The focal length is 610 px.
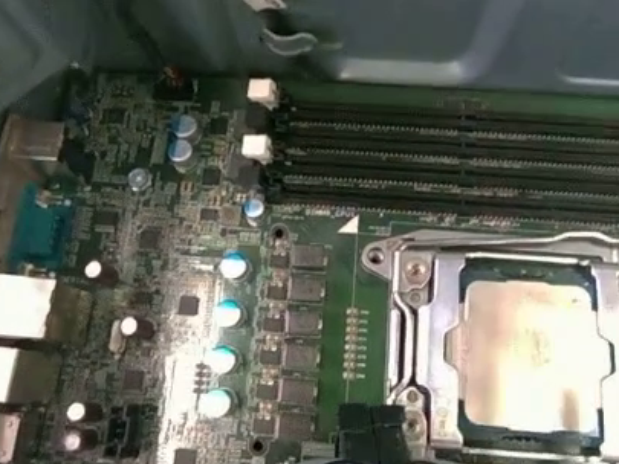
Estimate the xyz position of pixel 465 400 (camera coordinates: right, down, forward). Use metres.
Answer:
(0.046, 0.049, 0.179)

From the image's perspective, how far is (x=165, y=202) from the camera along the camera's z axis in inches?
8.12

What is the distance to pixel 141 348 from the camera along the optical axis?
0.636 ft

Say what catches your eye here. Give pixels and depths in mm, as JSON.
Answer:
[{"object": "green motherboard", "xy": [152, 284], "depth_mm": 200}, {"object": "cpu cover", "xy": [419, 330], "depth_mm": 186}]

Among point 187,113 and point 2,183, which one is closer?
point 2,183

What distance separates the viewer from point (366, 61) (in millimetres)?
209

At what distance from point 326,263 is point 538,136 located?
0.085m

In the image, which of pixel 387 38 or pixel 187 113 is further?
pixel 187 113

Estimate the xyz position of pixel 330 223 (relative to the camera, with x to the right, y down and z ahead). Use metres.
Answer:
(0.007, -0.003, 0.201)

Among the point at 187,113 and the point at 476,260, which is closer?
the point at 476,260

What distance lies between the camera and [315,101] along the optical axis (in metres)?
0.211

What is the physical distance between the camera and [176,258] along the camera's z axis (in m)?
0.201

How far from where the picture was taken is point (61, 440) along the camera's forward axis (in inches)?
7.25

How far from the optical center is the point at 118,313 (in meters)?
0.198

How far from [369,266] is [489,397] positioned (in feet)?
0.175

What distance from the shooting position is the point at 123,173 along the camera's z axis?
0.689 feet

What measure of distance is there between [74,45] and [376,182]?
0.101m

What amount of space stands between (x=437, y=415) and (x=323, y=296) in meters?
0.049
